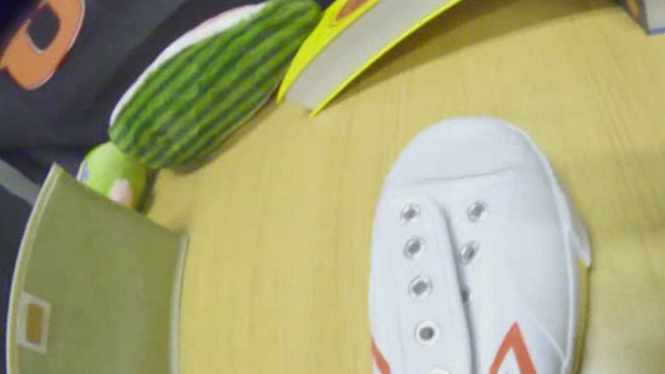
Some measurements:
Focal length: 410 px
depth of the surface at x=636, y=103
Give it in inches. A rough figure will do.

about 6 in

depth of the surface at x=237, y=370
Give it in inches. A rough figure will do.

about 10 in

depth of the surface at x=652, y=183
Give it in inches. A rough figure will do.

about 5 in

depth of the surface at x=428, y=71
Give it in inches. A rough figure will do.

about 12 in

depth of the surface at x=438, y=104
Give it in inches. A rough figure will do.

about 10 in

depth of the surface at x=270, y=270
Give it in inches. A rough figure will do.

about 11 in

